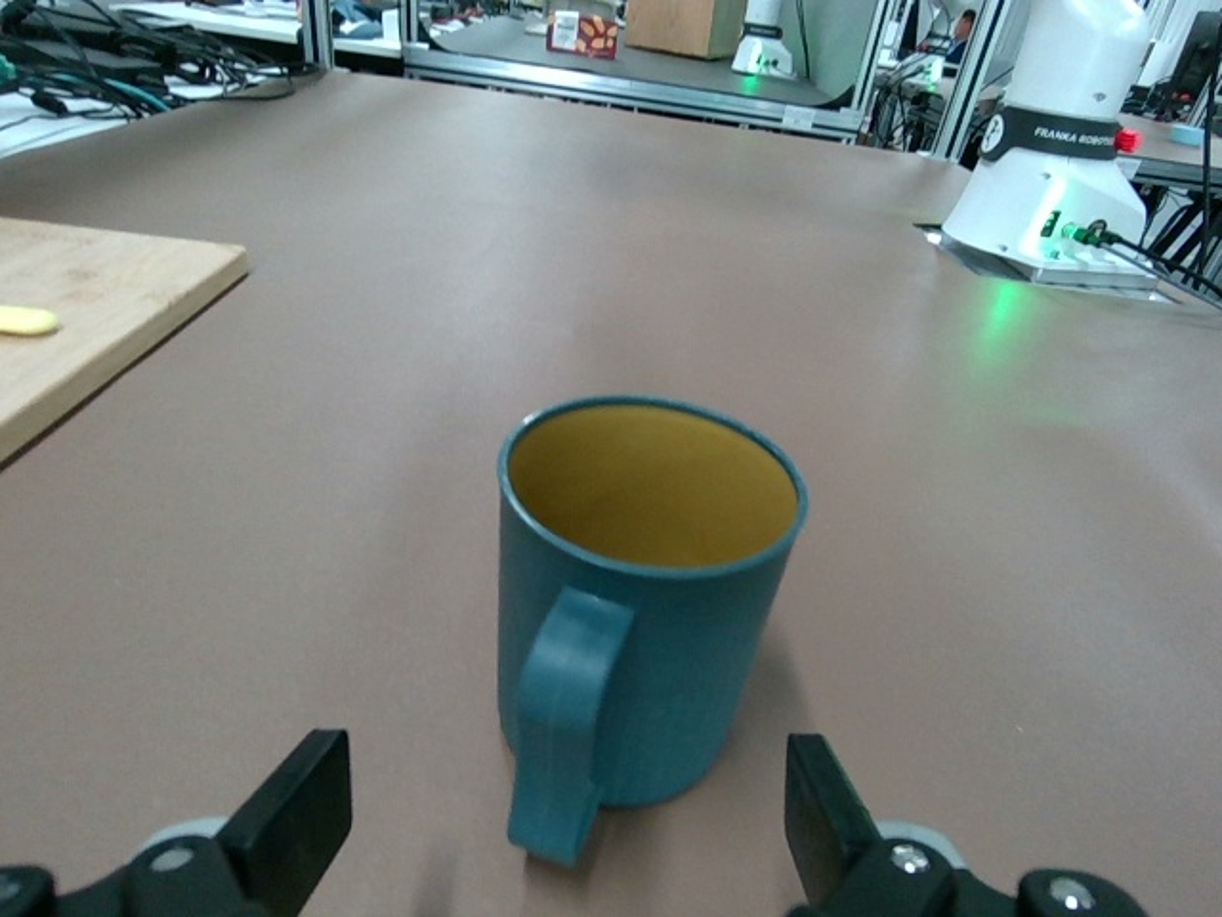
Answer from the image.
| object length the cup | 0.117m |
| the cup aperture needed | 0.072m |
